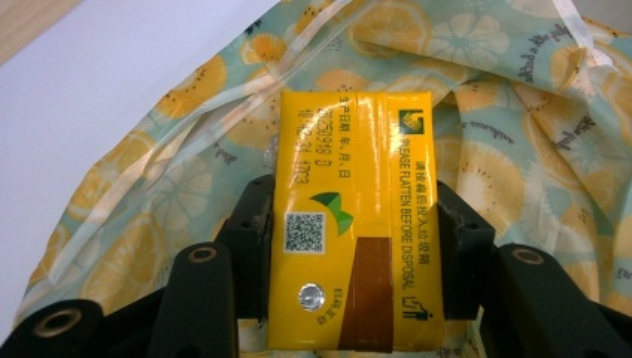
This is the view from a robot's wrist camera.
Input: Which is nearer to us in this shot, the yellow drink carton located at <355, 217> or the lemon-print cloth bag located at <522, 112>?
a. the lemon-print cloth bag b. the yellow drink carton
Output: b
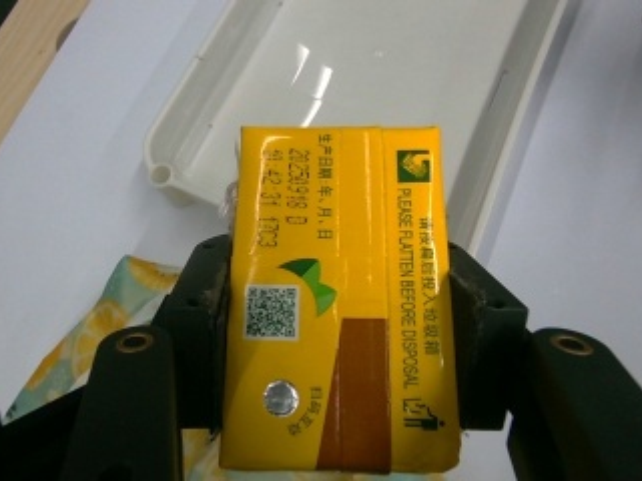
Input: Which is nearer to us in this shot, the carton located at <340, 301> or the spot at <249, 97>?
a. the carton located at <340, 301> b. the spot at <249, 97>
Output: a
